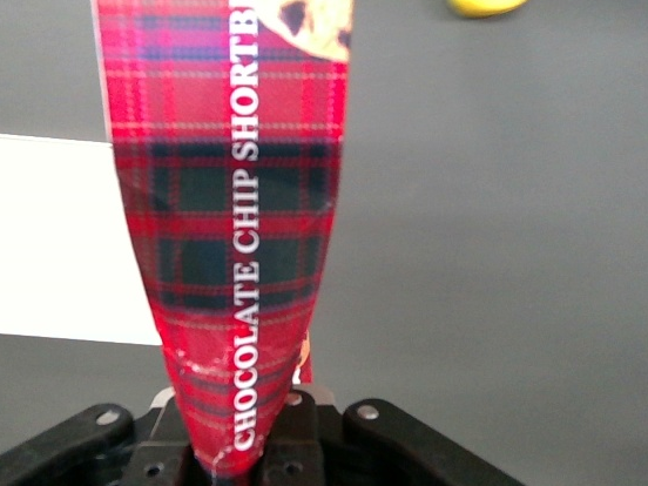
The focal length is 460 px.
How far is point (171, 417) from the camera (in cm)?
10.9
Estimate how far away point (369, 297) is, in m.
0.565
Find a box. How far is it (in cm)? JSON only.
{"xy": [242, 218], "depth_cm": 7.0}
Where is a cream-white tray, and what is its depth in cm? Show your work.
Position in the image: (31, 242)
Edges: (43, 138), (62, 338)
Apparent size = sqrt((62 - 43)**2 + (338 - 138)**2) = 201 px
True size ~ 24.2 cm
Depth = focal length * true size / apparent size = 460 * 24.2 / 201 = 55.4 cm
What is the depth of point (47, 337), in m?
0.555
